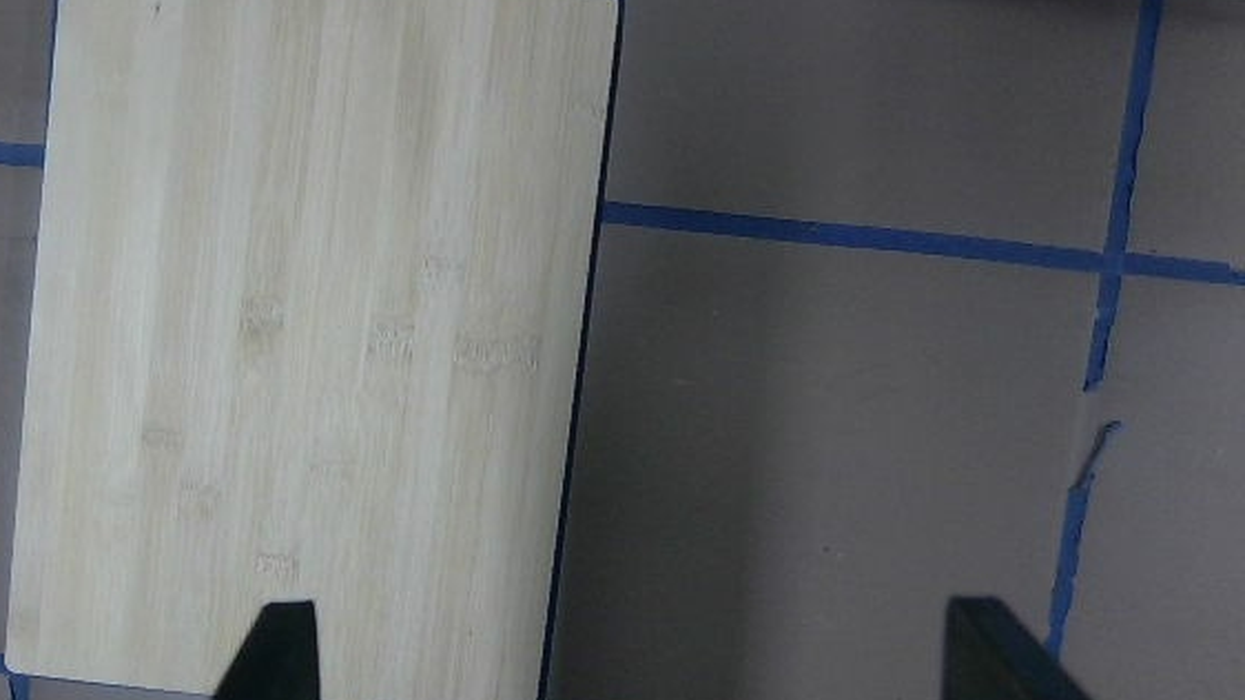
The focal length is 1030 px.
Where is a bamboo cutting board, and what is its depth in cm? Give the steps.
Pixel: (317, 220)
Endpoints: (33, 300), (575, 360)
Span in pixels = √((575 − 33)² + (360 − 300)²) = 545 px
Physical span ≈ 24.2 cm
Depth = focal length × physical span ÷ span in pixels = 1030 × 24.2 ÷ 545 = 45.7 cm
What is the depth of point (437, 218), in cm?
45.3
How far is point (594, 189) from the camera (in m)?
0.46
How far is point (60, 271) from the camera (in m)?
0.45
